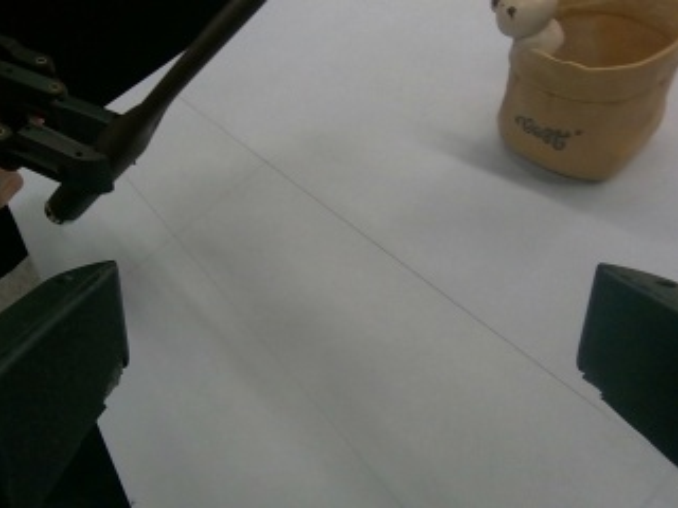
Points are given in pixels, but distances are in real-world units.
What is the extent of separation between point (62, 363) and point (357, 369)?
0.194 metres

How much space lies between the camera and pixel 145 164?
16.17 inches

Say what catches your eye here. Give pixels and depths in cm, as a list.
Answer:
- pot [596, 96]: 22.7 cm

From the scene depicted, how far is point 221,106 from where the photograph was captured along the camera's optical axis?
431 millimetres

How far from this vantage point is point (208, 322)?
29.1 cm

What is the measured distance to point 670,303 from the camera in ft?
0.252

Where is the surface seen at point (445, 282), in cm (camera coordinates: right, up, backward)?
(5.9, -1.6, -26.3)

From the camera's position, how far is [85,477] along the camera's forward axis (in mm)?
250

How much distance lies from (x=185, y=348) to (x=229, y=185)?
13.8cm

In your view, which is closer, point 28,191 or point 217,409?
point 217,409

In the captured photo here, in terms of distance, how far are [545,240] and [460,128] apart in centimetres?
10.8

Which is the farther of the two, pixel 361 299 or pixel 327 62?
pixel 327 62

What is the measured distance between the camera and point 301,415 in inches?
9.49

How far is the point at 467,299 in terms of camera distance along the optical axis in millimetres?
254

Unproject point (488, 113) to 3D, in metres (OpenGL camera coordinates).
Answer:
(0.104, 0.099, -0.329)

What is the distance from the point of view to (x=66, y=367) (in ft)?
0.217

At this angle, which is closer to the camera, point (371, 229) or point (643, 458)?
point (643, 458)

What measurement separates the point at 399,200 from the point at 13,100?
22.3cm
